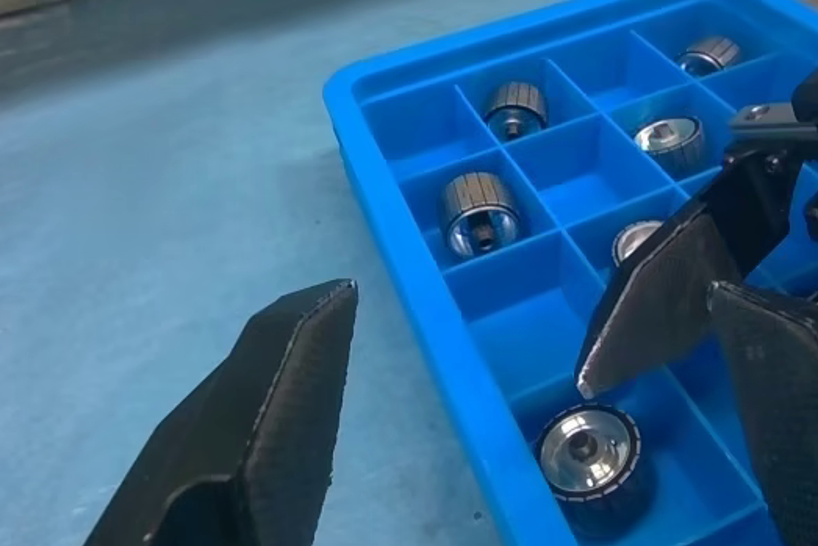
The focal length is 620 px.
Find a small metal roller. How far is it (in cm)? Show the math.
Location: (480, 218)
Edge pixels: (442, 224), (513, 201)
Size in the image = sqrt((513 - 442)^2 + (224 - 201)^2) = 75 px
Actual size ≈ 3.2 cm
Distance from the camera = focal length * actual size / size in the image = 620 * 3.2 / 75 = 26.5 cm
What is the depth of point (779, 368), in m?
0.081
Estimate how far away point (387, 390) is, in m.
0.241
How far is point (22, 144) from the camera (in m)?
0.399
